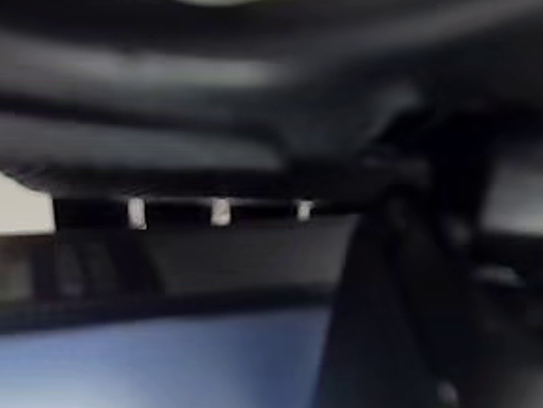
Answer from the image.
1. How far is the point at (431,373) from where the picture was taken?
approx. 0.053 m
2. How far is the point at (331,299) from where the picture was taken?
approx. 0.073 m
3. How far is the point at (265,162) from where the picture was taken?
approx. 0.063 m
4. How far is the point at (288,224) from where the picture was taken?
approx. 0.096 m
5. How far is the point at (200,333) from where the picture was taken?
approx. 0.074 m
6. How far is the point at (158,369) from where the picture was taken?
approx. 0.074 m
